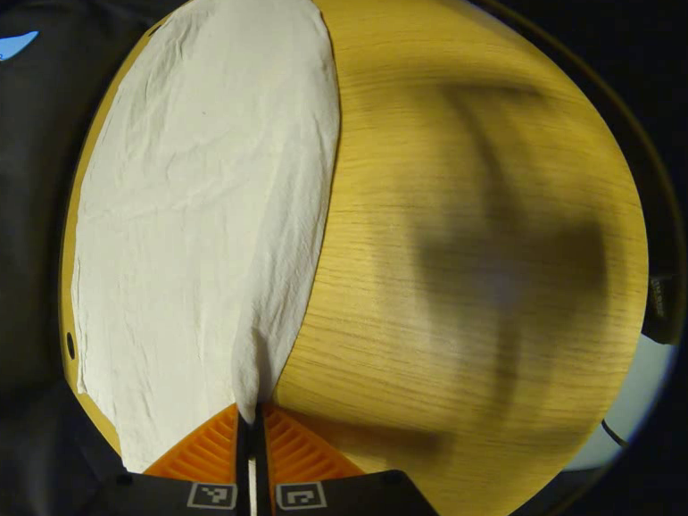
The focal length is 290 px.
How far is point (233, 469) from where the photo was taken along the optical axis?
65 millimetres

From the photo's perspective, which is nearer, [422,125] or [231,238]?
[422,125]

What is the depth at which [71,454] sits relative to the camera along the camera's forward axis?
20.6cm

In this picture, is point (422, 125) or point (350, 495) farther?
point (422, 125)

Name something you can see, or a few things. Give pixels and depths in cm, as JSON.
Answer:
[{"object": "table", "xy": [473, 228], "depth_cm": 9.0}]

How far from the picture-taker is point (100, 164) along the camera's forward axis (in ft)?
0.72

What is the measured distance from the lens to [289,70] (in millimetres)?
121

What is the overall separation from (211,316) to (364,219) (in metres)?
0.09

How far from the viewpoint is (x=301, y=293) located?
11.3 centimetres

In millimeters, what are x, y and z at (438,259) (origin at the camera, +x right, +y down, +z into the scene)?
(33, 0, 95)

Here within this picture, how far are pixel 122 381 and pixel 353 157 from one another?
260 millimetres

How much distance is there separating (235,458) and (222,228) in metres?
0.12

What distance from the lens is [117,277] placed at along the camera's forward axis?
0.584ft

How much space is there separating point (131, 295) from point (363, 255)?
0.17m

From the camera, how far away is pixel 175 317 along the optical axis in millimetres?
143

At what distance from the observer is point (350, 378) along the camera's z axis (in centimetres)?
10.3

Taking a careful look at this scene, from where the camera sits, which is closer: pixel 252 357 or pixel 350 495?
pixel 350 495

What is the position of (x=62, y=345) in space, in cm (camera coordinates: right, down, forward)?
(-48.4, 16.8, 29.4)
